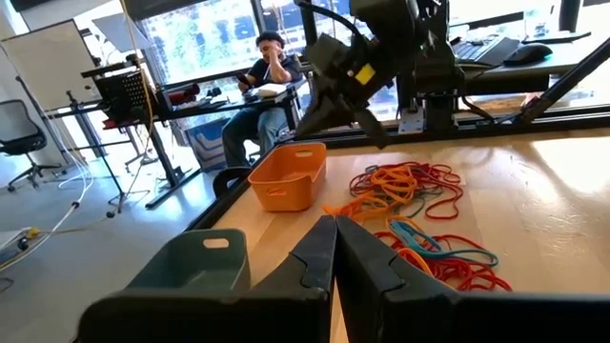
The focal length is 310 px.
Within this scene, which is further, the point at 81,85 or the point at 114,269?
the point at 81,85

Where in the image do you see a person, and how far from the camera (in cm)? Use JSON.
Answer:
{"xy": [257, 70], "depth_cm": 252.6}

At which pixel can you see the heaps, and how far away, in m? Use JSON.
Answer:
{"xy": [375, 195], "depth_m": 0.464}

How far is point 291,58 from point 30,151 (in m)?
3.349

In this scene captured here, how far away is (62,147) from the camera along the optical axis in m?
3.638

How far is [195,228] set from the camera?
0.473m

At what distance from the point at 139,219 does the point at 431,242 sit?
8.401ft

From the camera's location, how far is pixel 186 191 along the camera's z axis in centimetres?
275.3

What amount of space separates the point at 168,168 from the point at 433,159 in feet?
8.871

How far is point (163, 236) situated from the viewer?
209.9cm

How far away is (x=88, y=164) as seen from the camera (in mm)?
3632

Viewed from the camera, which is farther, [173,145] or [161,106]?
[173,145]

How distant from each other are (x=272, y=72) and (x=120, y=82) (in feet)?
3.455

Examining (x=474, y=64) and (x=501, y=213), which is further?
(x=474, y=64)

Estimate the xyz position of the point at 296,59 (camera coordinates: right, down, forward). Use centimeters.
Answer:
(-8.2, -87.7, 235.1)

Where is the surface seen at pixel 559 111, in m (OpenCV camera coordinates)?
(0.467, -0.116, 0.566)

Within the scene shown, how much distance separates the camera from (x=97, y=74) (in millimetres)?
2180

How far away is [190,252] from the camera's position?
1.224 feet

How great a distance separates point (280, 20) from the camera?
3026mm
